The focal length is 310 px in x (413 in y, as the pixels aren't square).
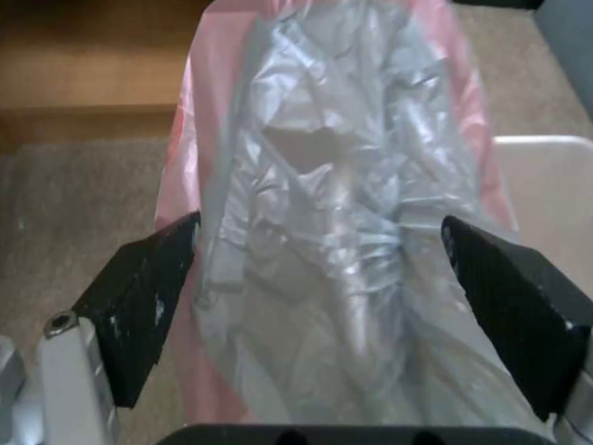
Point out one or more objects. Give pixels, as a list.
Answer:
- bag (336, 246)

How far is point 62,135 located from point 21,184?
0.071m

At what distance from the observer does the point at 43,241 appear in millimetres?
394

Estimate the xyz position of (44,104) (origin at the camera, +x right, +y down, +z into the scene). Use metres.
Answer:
(-0.334, -0.117, 0.401)

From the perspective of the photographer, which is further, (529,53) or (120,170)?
(529,53)

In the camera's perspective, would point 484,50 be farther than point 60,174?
Yes

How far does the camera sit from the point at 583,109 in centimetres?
73.6

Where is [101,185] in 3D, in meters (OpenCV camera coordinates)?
(-0.279, -0.040, 0.437)

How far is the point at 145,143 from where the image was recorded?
0.474 m

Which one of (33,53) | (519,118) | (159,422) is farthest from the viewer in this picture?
(519,118)

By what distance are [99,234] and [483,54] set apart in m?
0.866

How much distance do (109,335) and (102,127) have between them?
456 mm

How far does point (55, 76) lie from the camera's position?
1.373 ft

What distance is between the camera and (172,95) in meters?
0.438

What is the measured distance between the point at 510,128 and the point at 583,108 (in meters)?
0.252

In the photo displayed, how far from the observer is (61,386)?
0.062 meters

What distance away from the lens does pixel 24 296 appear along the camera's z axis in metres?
0.368

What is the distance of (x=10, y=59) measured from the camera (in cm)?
41.6
